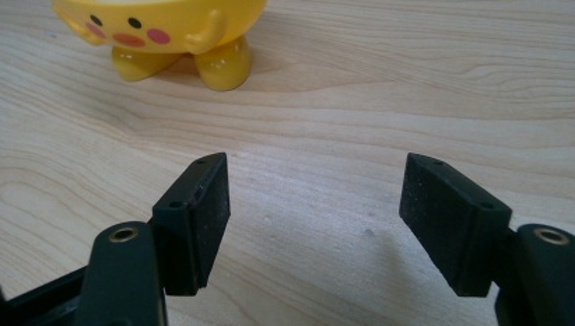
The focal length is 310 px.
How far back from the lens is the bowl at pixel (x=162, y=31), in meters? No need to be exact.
0.14 m
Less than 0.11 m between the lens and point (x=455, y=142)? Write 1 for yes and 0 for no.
0
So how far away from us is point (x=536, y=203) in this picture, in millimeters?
118 mm
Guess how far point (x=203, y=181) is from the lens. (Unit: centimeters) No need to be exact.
8 cm
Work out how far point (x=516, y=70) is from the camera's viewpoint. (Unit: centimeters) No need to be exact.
16 cm
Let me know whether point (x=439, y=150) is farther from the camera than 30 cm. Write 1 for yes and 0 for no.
0
